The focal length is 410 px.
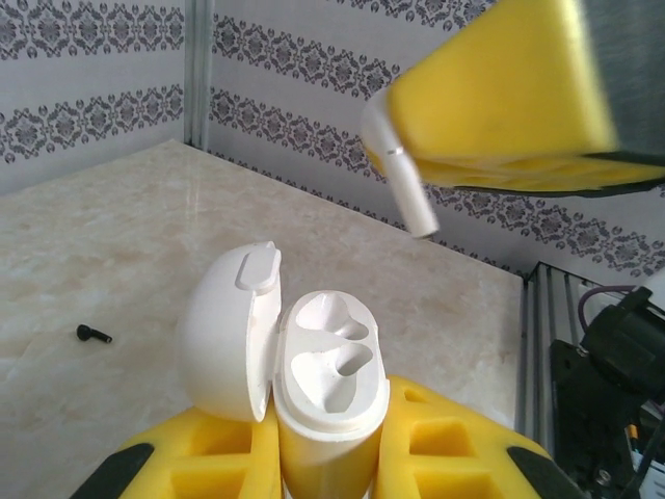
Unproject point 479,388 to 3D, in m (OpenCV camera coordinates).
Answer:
(0.169, 0.148, 0.446)

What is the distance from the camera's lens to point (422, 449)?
0.07m

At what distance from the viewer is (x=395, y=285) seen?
0.57 metres

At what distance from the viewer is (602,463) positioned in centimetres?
38.8

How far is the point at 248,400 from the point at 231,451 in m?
0.01

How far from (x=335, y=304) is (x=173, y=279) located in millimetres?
439

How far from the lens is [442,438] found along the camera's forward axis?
0.230 ft

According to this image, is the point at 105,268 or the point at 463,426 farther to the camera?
the point at 105,268

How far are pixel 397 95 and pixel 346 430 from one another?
6.3 centimetres

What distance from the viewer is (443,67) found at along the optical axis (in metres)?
0.08

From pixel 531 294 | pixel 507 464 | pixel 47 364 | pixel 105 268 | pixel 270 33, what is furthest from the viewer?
pixel 270 33

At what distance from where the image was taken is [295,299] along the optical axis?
0.51m

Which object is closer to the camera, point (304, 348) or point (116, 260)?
point (304, 348)

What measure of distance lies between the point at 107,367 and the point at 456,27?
0.64 meters

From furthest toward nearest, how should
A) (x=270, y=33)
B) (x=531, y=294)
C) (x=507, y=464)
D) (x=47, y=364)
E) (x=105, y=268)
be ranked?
1. (x=270, y=33)
2. (x=531, y=294)
3. (x=105, y=268)
4. (x=47, y=364)
5. (x=507, y=464)

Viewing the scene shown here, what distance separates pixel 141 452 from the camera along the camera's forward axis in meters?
0.06

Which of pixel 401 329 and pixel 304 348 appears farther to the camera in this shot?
pixel 401 329

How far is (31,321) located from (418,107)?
17.90 inches

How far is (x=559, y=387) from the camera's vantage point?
46.0cm

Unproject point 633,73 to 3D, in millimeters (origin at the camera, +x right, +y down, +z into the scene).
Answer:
(55, -32, 72)

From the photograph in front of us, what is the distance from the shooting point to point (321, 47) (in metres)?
0.70

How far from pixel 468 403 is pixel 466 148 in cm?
40.9

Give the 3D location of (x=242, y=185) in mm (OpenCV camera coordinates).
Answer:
(-147, -119, 724)
